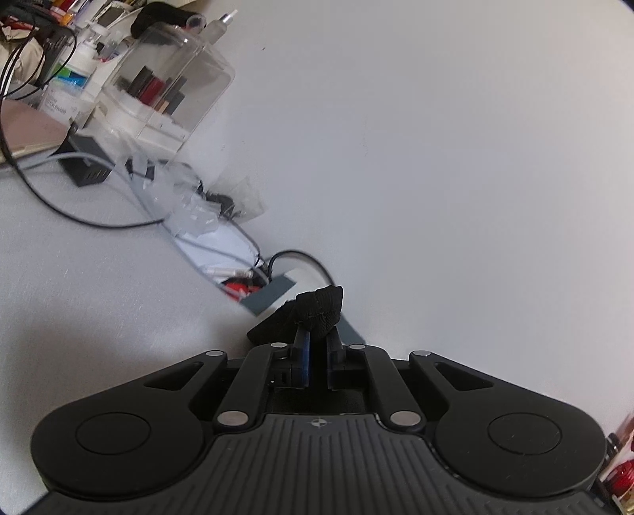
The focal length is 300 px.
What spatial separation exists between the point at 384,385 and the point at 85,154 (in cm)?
33.8

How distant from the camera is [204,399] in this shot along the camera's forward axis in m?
0.070

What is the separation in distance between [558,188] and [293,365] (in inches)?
22.16

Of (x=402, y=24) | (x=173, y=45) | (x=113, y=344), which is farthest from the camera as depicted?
(x=402, y=24)

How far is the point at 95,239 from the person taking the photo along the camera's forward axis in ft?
0.664

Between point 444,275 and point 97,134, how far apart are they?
599 millimetres

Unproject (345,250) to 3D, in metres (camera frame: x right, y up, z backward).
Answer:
(0.045, 0.015, -0.491)

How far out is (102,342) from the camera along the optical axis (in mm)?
144

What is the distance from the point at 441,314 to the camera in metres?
0.469

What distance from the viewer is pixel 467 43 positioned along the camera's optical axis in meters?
0.387

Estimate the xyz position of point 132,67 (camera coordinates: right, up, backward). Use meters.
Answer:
(-0.327, 0.338, -0.355)

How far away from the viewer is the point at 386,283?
483 mm

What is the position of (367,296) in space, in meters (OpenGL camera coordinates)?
(0.083, -0.062, -0.492)

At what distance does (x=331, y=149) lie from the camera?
0.473m

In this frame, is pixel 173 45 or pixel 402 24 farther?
pixel 402 24

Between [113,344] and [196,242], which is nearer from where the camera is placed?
[113,344]

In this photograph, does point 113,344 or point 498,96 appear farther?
point 498,96

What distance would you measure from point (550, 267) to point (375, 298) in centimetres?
34.2

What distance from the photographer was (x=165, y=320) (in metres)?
0.208

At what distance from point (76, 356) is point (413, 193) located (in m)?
0.476

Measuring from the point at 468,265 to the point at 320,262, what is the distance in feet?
0.839

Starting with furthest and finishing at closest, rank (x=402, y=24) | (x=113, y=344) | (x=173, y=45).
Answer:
(x=402, y=24), (x=173, y=45), (x=113, y=344)

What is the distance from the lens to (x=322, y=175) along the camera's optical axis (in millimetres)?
483
